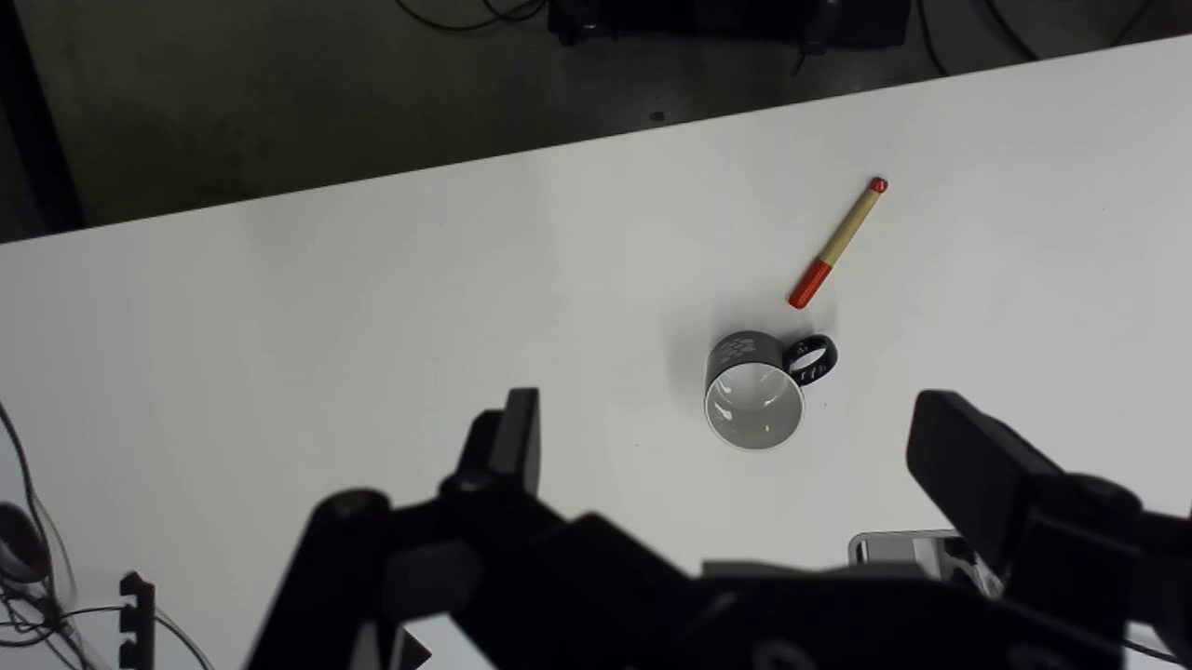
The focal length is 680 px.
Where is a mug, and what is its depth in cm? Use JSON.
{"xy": [755, 382], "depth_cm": 66.8}
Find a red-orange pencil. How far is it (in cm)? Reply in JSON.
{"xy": [817, 273], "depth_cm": 64.5}
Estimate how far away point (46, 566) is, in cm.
95.7
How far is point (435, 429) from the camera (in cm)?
78.6
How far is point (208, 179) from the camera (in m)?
1.667
